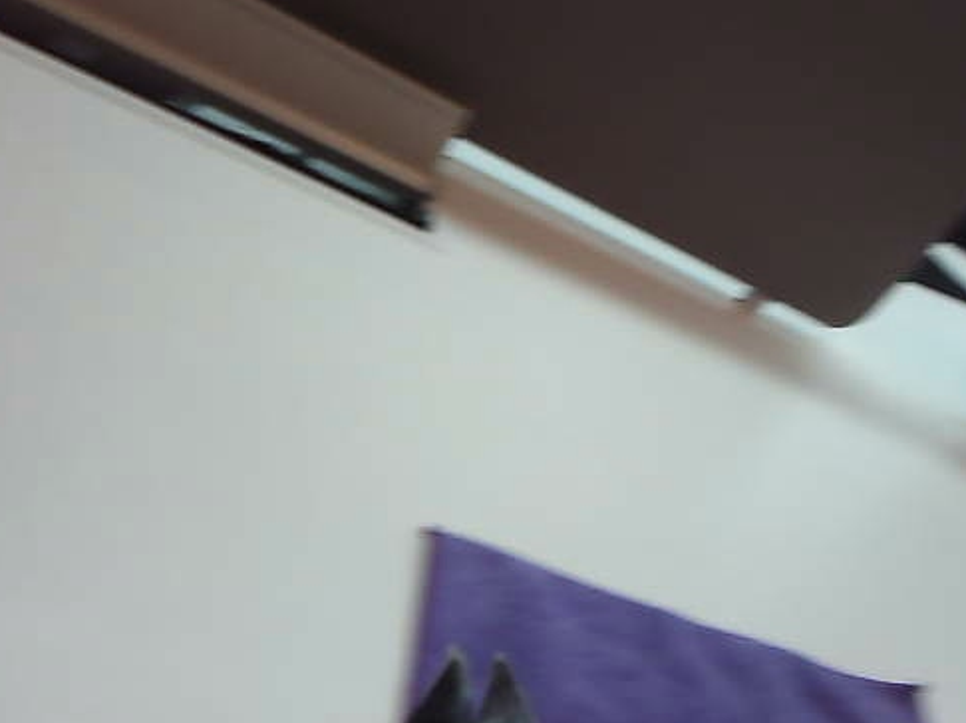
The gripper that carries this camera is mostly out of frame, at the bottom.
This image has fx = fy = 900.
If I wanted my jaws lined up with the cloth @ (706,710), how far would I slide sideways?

right by 6.9 centimeters

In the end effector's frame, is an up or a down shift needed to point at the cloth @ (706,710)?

down

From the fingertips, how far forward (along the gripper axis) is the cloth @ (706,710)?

approximately 20.1 centimeters

